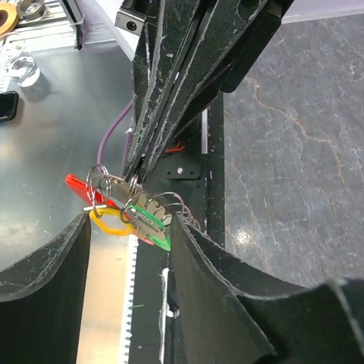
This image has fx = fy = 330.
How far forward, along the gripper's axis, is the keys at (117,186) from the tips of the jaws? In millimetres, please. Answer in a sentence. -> The fingertips would come level with the keys at (117,186) after a forward move of 16 millimetres.
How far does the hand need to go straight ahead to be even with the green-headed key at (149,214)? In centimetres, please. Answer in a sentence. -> Depth-wise, along the approach, the green-headed key at (149,214) lies in front of the fingers by 1 centimetre.
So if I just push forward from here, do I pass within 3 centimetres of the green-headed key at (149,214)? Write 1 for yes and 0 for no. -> 1
